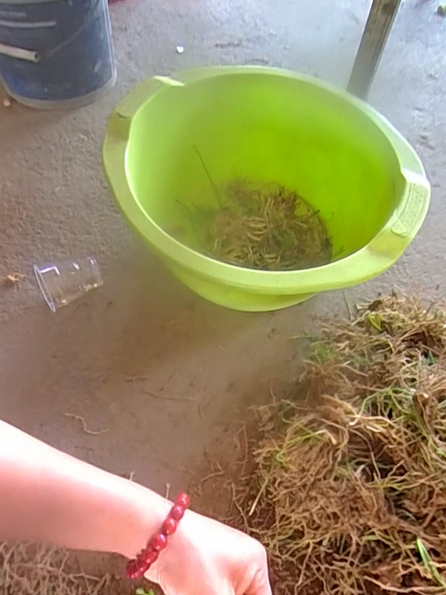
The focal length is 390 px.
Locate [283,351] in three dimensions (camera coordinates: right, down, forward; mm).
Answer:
(83, 74, 543)

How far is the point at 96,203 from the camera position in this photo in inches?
26.44

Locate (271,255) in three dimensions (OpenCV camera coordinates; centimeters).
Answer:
(6.9, -5.9, 55.4)

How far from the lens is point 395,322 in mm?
529

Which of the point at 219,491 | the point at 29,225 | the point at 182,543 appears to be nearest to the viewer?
the point at 182,543

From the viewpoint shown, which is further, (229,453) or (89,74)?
(89,74)

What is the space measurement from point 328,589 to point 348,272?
319 millimetres

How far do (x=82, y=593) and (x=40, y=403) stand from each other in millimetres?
209

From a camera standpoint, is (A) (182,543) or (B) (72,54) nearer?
(A) (182,543)

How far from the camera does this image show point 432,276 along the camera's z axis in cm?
62.2

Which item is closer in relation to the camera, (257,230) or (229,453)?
(229,453)

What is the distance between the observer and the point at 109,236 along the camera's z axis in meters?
0.63

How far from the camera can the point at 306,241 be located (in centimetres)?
61.1

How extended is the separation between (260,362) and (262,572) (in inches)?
11.00

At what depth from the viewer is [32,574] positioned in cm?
37.9

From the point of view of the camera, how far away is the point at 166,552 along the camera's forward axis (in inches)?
10.23

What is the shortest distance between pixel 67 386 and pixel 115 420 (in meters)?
0.08

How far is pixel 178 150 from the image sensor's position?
2.051 feet

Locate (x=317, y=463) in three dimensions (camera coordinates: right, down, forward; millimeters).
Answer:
(95, 167, 397)

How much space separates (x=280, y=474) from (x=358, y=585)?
11.8 cm

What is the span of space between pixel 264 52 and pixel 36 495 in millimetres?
1033

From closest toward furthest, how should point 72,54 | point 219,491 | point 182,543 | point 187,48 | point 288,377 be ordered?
point 182,543 < point 219,491 < point 288,377 < point 72,54 < point 187,48

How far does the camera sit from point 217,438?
473 mm
